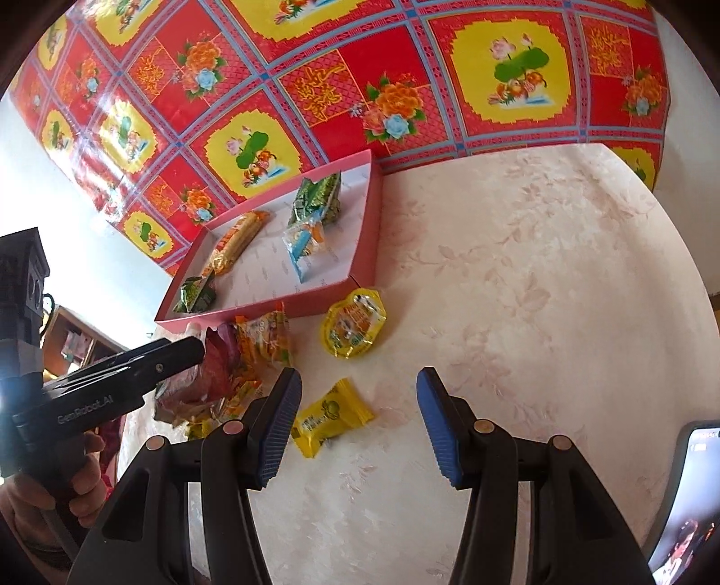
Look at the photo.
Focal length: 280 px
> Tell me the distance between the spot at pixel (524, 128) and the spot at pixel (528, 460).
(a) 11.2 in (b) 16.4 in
(a)
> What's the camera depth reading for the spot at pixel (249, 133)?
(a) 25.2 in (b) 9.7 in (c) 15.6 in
(b)
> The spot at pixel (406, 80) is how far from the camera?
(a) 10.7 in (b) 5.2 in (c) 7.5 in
(c)
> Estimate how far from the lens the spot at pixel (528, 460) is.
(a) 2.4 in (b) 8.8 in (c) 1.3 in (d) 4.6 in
(a)
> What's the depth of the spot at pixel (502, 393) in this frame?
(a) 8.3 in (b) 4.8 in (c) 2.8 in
(b)
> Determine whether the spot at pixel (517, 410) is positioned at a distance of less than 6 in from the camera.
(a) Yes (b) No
(a)
